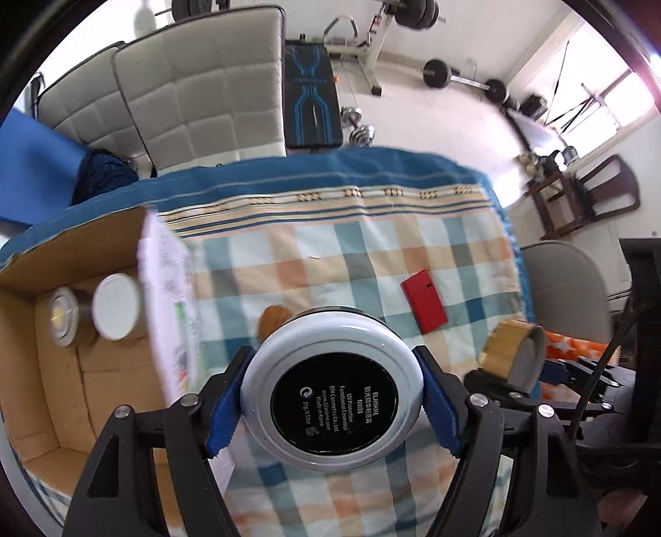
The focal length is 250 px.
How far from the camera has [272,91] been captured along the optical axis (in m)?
0.498

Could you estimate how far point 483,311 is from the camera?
330 mm

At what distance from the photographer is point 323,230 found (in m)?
0.309

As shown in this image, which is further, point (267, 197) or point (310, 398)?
point (267, 197)

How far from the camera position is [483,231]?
339 mm

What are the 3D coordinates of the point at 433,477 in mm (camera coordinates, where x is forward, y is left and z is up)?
(272, -146, -292)

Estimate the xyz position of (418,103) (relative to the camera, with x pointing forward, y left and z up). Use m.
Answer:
(1.503, -0.638, 1.386)

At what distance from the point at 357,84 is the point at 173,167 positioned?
4.978ft

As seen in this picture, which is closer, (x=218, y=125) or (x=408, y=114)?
(x=218, y=125)

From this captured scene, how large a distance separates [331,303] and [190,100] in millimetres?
629

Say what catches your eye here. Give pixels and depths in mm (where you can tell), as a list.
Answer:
- open brown cardboard box [49,397]
- flat white lid [115,307]
- black printed label [332,397]: 89 mm
- flat red rectangular card-like block [424,300]: 314 mm

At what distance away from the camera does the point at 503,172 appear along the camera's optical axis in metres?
1.536

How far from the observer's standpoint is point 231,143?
62.6cm

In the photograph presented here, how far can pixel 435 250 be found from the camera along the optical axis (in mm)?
333

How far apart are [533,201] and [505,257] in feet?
6.472

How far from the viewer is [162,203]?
0.909 ft

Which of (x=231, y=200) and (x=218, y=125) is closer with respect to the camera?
(x=231, y=200)

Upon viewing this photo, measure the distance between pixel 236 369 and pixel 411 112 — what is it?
193.9 cm
